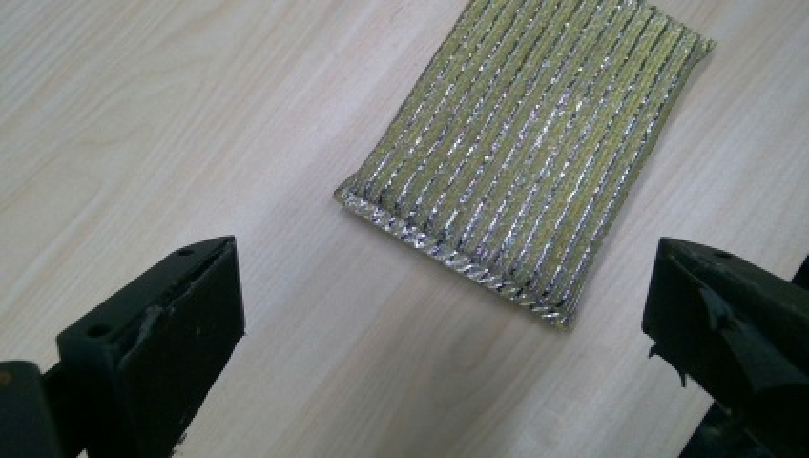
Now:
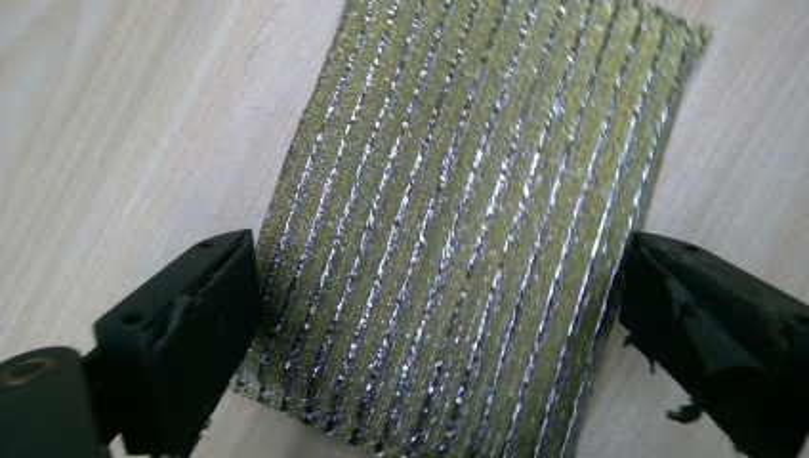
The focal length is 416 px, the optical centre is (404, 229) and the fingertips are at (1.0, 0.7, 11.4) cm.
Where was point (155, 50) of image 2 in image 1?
[331, 3]
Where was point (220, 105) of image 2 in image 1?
[371, 40]
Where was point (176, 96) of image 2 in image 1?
[342, 31]
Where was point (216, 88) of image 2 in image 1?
[370, 29]
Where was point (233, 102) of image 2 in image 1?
[381, 39]
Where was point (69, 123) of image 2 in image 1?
[267, 39]
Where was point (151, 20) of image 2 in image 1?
out of view
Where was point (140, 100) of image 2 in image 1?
[317, 30]
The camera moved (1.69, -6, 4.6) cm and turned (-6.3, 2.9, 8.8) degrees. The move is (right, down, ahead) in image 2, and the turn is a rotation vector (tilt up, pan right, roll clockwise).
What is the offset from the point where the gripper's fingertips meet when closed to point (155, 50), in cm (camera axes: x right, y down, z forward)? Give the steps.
Match in image 1: (331, 3)
Lens distortion: small
With the camera's turn undone = (331, 3) rotated by (6.3, -2.9, -8.8) degrees = (263, -46)
Parallax in x = 263 - 155 = 108 px
Pixels from centre = 263 - 404 = -141 px
Depth = (focal length × move right - pixels from centre × move ahead) / parallax = (416 × 1.69 - (-141) × 4.6) / 108 = (703.04 - (-648.6)) / 108 = 1351.64 / 108 = 12.5 cm
Right of the camera = (x - centre x) × depth / focal length = (155 - 404) × 12.5 / 416 = -7.5 cm
Down from the camera = (y - centre y) × depth / focal length = (50 - 229) × 12.5 / 416 = -5.4 cm
From the fingertips = (right, down, depth) - fingertips = (-7.5, -5.4, 12.5) - (1.0, 0.7, 11.4) = (-8.5, -6.1, 1.1) cm
Between the fingers? no
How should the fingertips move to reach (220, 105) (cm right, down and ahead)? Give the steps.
Match in image 1: (371, 40)
Lens distortion: small
With the camera's turn undone = (371, 40) rotated by (6.3, -2.9, -8.8) degrees = (313, -10)
Parallax in y = -10 - 105 = -115 px
Pixels from centre = -10 - 229 = -239 px
Depth = (focal length × move down - pixels from centre × move ahead) / parallax = (416 × (-6) - (-239) × 4.6) / (-115) = (-2496 - (-1099.4)) / (-115) = -1396.6 / (-115) = 12.1 cm
Right of the camera = (x - centre x) × depth / focal length = (220 - 404) × 12.1 / 416 = -5.4 cm
Down from the camera = (y - centre y) × depth / focal length = (105 - 229) × 12.1 / 416 = -3.6 cm
From the fingertips = (right, down, depth) - fingertips = (-5.4, -3.6, 12.1) - (1.0, 0.7, 11.4) = (-6.4, -4.3, 0.7) cm
Between the fingers? no
